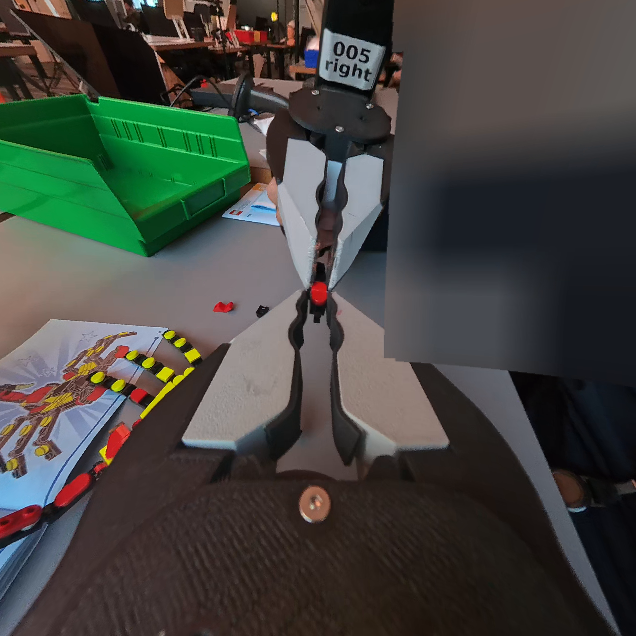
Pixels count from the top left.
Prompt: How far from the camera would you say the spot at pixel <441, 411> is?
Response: roughly 2.8 inches

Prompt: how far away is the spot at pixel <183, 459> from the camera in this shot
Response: roughly 2.4 inches

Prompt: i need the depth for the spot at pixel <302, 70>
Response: roughly 79.1 inches

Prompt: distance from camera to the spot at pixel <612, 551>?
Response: roughly 7.4 inches

